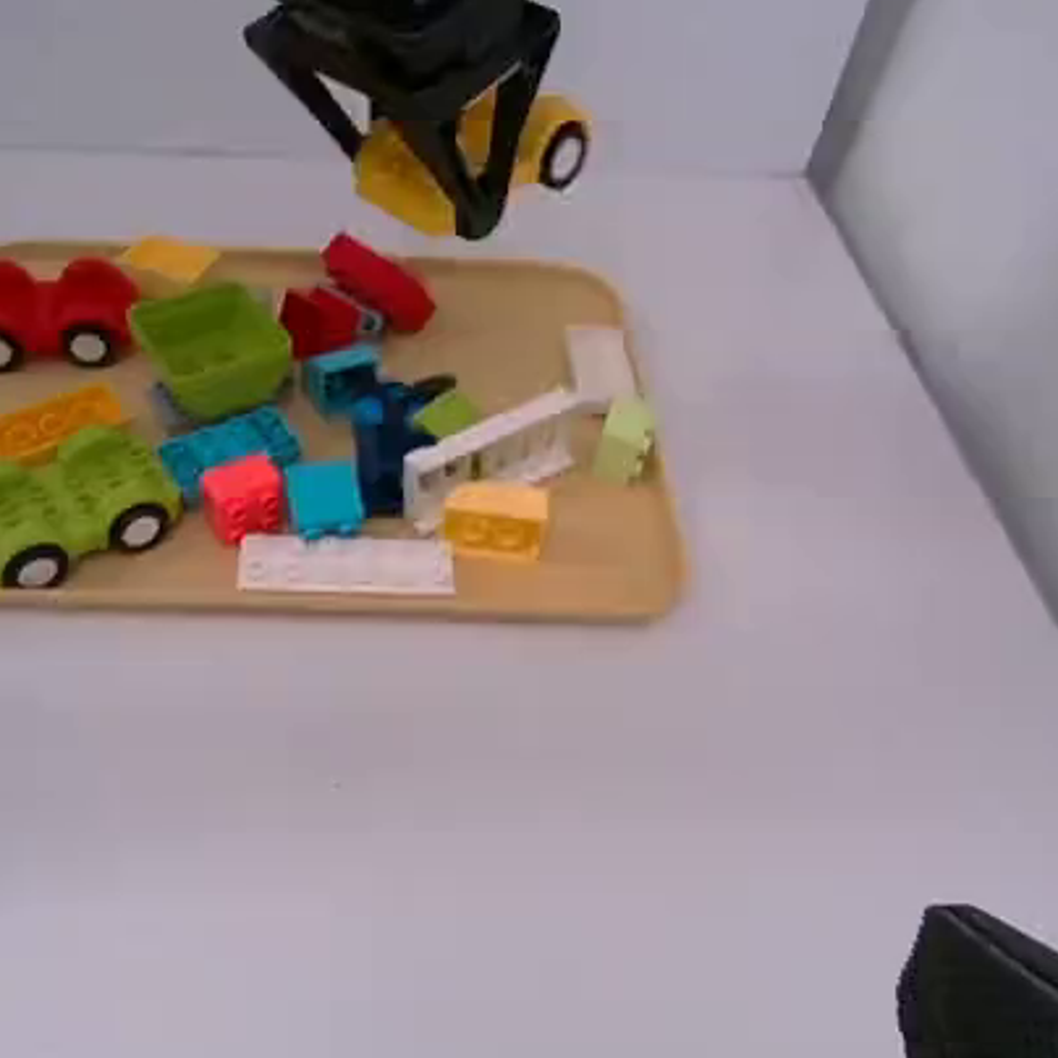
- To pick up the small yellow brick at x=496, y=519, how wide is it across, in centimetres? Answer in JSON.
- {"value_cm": 4.8}
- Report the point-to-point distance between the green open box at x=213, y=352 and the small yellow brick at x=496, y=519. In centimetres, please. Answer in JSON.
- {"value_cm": 17.7}
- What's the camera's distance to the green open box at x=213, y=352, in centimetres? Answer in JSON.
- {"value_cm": 52.7}
